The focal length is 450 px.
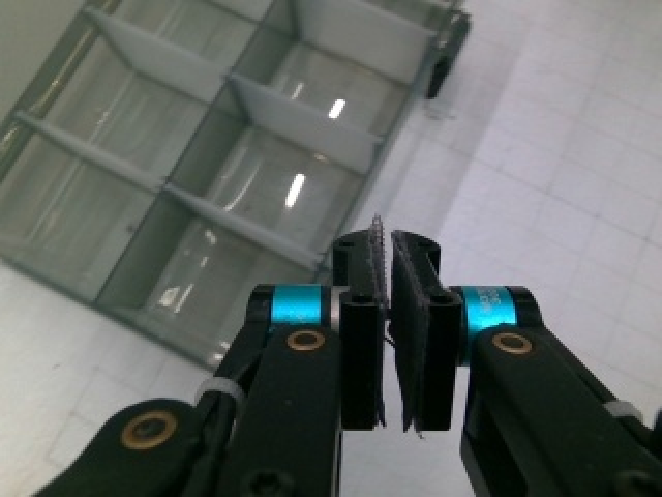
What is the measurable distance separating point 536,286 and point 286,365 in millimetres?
159

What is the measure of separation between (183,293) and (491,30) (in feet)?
0.620

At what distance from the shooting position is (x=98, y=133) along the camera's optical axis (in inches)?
8.00

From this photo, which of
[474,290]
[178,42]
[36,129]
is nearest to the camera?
[474,290]

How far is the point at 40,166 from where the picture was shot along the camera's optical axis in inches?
7.93

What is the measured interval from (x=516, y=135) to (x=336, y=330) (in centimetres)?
16.7

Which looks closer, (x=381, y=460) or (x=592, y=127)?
(x=381, y=460)

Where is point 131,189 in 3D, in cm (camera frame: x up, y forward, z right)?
(2.6, 20.0, -8.9)

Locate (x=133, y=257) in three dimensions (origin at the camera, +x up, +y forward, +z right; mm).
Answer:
(-3, 159, -70)

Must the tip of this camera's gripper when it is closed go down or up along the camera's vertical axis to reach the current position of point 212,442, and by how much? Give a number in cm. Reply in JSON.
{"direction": "down", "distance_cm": 1.7}

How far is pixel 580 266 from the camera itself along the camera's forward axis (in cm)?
19.2

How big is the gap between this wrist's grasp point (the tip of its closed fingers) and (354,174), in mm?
95

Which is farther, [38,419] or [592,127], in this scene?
[592,127]

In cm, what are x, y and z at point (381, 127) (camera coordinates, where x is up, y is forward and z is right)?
(5.5, 20.4, 2.3)

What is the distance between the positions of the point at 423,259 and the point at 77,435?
0.171m

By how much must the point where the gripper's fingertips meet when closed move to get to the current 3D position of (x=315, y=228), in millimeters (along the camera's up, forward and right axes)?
(15, 83, -19)

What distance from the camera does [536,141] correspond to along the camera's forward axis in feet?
0.665

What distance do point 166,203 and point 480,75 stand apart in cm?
15.3

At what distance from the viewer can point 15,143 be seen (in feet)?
0.557

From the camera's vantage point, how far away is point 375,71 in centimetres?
20.8

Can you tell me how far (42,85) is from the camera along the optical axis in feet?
0.549

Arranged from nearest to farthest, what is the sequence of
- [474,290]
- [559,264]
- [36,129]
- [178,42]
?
[474,290] < [36,129] < [559,264] < [178,42]

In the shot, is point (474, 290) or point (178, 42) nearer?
point (474, 290)

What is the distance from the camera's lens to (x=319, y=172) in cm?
19.9

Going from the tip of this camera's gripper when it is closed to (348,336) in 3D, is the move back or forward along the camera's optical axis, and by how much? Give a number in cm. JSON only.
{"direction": "back", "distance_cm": 3.9}

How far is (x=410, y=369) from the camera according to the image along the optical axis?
0.253ft

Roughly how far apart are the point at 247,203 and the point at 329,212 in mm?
36
